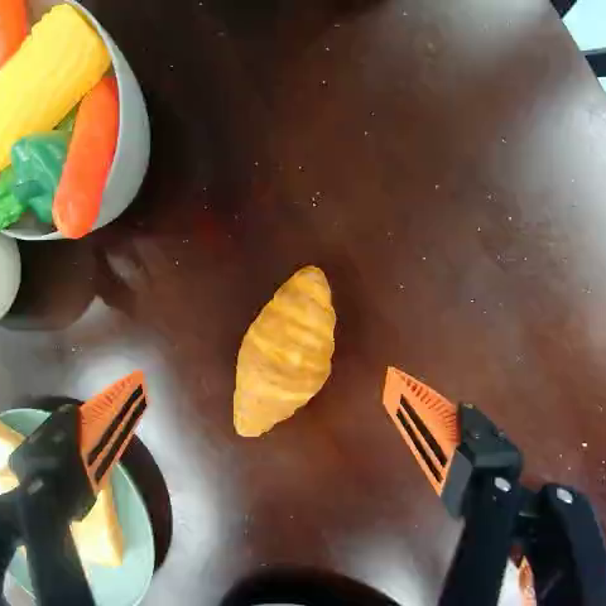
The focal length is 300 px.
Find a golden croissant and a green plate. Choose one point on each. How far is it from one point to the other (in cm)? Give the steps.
Golden croissant: pixel (288, 344), depth ≈ 20.7 cm
Green plate: pixel (120, 586), depth ≈ 32.4 cm
Gap in the image plane ≈ 32.9 cm
Depth gap = 32.4 - 20.7 = 11.7 cm
Distance = sqrt(gap in the image plane^2 + depth gap^2) = sqrt(32.9^2 + 11.7^2) = 34.9 cm
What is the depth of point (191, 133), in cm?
24.7
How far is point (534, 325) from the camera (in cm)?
20.6
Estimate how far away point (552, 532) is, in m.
0.090
